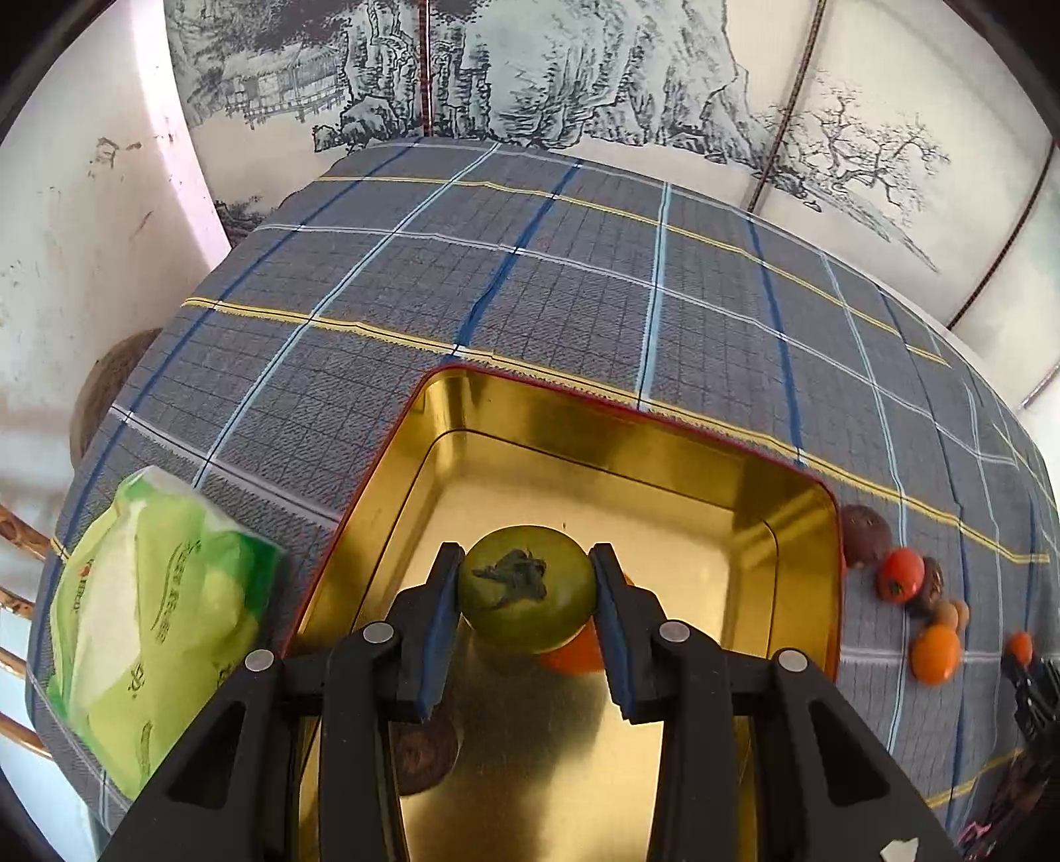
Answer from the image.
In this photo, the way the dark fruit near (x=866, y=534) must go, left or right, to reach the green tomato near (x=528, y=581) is left.
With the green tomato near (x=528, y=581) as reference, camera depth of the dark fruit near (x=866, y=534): farther.
